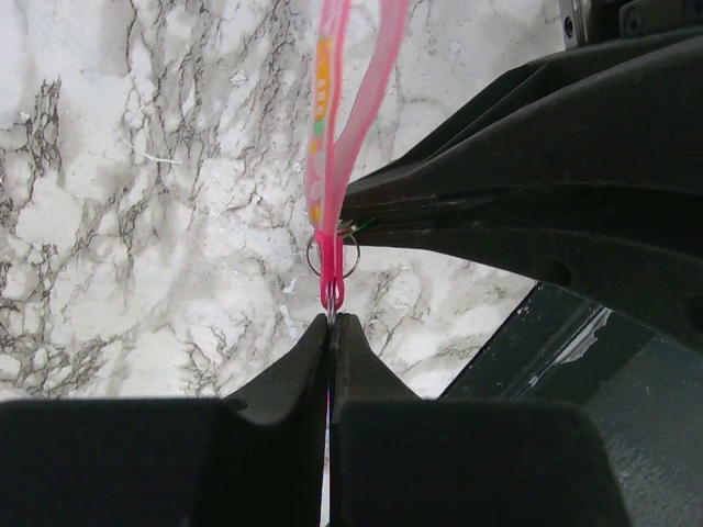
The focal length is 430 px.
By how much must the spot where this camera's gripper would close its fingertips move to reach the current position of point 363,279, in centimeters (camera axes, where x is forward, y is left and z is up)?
(20.0, -1.3, 1.0)

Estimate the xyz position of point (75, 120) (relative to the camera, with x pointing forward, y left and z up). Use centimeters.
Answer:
(28.8, 19.0, 10.1)

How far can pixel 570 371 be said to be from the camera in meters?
0.398

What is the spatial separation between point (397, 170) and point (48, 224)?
30.4cm

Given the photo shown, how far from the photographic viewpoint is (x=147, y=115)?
0.288m

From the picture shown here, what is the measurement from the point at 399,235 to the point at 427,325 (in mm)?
252

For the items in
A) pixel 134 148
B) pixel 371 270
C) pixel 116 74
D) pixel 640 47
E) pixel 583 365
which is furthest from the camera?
pixel 583 365

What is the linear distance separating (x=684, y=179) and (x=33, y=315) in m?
0.434

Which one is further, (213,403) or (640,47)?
(640,47)

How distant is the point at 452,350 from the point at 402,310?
64 millimetres

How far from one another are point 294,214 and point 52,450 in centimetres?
29.8

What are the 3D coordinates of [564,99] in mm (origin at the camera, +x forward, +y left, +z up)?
(79, -38, 31)

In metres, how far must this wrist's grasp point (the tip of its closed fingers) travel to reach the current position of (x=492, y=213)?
0.067

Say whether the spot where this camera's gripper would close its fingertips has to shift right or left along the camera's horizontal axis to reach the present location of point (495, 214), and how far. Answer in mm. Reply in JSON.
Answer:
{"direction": "right", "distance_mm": 42}

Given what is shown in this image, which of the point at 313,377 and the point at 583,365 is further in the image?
the point at 583,365

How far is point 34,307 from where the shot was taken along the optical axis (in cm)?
35.2

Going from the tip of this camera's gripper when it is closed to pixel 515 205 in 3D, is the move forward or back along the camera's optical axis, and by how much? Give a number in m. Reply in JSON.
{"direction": "back", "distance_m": 0.046}

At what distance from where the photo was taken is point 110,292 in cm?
34.8

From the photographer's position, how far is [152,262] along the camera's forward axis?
1.106 feet

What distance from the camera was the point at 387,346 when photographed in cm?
38.0

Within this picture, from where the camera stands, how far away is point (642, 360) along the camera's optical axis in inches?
15.53

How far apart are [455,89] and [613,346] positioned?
0.271m

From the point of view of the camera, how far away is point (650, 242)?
0.076 meters

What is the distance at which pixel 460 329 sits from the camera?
376 mm

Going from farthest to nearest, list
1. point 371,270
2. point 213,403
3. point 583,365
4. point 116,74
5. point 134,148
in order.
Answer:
point 583,365 > point 371,270 > point 134,148 > point 116,74 > point 213,403

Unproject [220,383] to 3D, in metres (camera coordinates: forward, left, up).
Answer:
(0.393, 0.124, -0.105)

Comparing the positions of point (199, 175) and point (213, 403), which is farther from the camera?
point (199, 175)
